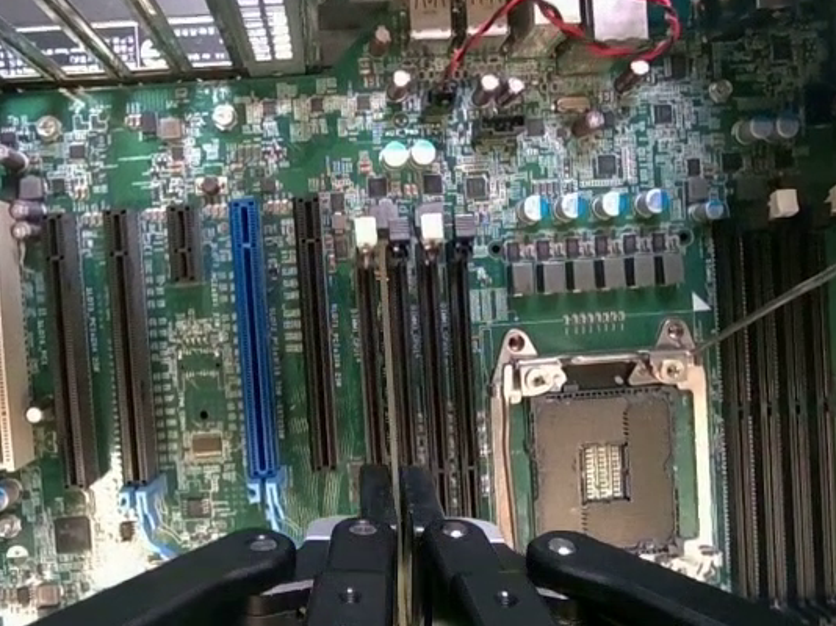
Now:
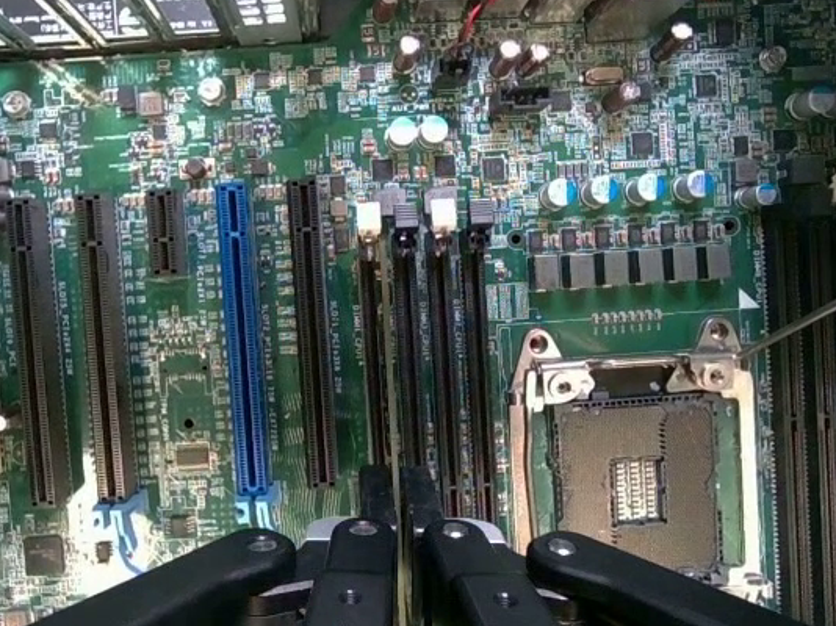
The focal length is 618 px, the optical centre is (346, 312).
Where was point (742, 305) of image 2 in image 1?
[696, 308]
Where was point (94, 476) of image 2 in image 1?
[119, 462]
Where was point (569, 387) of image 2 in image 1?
[543, 380]
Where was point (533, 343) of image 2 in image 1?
[511, 342]
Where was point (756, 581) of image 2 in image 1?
[709, 552]
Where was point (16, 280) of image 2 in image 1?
[50, 286]
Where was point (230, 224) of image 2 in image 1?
[242, 236]
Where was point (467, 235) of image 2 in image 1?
[452, 246]
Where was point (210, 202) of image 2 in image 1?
[223, 216]
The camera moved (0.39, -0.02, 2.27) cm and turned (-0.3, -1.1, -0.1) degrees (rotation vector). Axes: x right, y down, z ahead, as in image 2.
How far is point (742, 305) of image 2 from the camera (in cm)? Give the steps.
Same point in image 1: (696, 308)
Lens distortion: small
Corrected for the turn = (696, 308) rotated by (0.3, 1.1, 0.1) degrees = (712, 305)
Parallax in x = 712 - 742 = -30 px
Pixels from centre = 712 - 346 = 366 px
Depth = (focal length * move right - pixels from centre * move ahead) / parallax = (618 * 0.39 - 366 * 2.27) / (-30) = (241.02 - 830.82) / (-30) = -589.8 / (-30) = 19.7 cm
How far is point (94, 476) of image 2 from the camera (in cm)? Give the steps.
Same point in image 1: (119, 462)
Lens distortion: small
Corrected for the turn = (119, 462) rotated by (0.3, 1.1, 0.1) degrees = (132, 457)
Parallax in x = 132 - 94 = 38 px
Pixels from centre = 132 - 346 = -214 px
Depth = (focal length * move right - pixels from centre * move ahead) / parallax = (618 * 0.39 - (-214) * 2.27) / 38 = (241.02 - (-485.78)) / 38 = 726.8 / 38 = 19.1 cm
